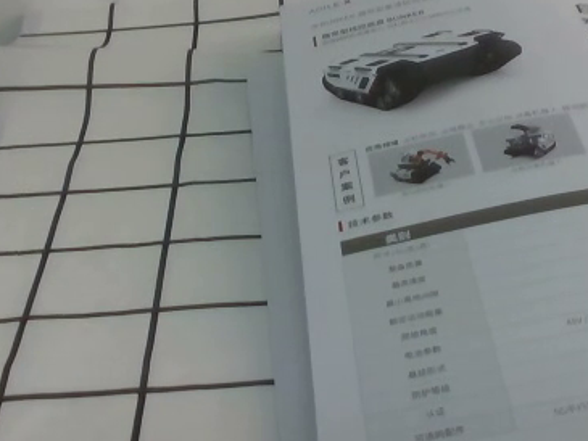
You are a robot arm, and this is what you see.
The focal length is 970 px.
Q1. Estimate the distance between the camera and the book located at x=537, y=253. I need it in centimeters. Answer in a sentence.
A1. From the viewpoint of this photo, the book located at x=537, y=253 is 35.3 centimetres away.

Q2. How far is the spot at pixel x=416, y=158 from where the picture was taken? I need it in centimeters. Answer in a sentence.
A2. The estimated depth of the spot at pixel x=416, y=158 from the camera is 40.7 centimetres.

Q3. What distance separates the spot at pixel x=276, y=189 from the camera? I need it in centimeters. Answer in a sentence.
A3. From the viewpoint of this photo, the spot at pixel x=276, y=189 is 43.8 centimetres away.

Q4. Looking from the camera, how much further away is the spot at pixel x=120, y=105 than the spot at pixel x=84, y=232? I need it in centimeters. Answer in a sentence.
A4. The difference in camera distance, the spot at pixel x=120, y=105 minus the spot at pixel x=84, y=232, is 7.7 centimetres.

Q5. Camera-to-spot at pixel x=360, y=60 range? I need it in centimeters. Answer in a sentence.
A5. Relative to the camera, the spot at pixel x=360, y=60 sits at a depth of 47.5 centimetres.

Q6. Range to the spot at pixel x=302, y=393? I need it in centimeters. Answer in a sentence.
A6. The distance between the lens and the spot at pixel x=302, y=393 is 34.5 centimetres.

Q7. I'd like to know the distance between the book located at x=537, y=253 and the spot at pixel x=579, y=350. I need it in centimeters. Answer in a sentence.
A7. The spot at pixel x=579, y=350 lies at a distance from the book located at x=537, y=253 of about 4.5 centimetres.

